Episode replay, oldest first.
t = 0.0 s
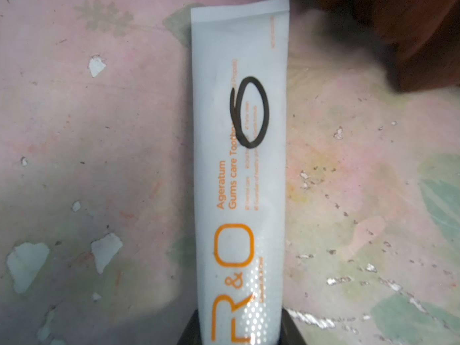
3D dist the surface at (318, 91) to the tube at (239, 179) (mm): 70
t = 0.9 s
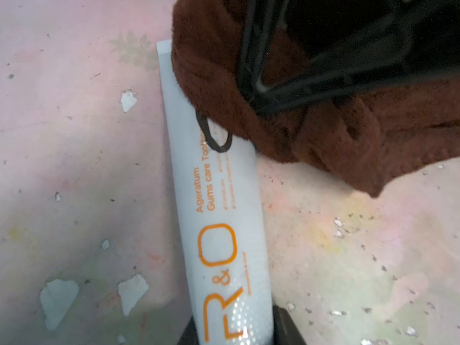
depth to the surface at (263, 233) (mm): 88
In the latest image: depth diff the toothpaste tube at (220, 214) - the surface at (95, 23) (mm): -60
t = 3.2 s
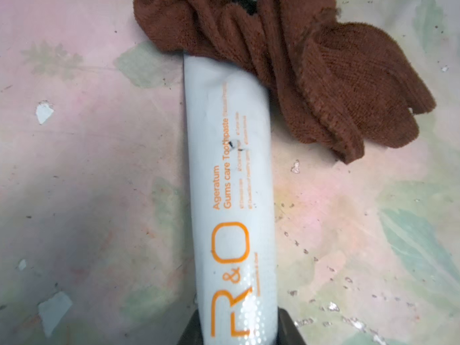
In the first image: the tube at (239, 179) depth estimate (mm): 90
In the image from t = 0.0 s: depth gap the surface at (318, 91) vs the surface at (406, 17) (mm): 30
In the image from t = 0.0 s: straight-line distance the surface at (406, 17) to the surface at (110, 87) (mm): 143
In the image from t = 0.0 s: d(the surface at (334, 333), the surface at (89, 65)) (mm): 176
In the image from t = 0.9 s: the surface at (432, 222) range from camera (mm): 97
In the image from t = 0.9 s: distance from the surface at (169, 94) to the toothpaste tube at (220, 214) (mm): 55
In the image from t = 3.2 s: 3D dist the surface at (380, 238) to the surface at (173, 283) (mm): 100
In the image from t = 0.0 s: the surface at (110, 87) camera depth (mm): 125
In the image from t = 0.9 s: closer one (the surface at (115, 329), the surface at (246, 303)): surface at (246, 303)
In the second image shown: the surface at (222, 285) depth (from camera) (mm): 75
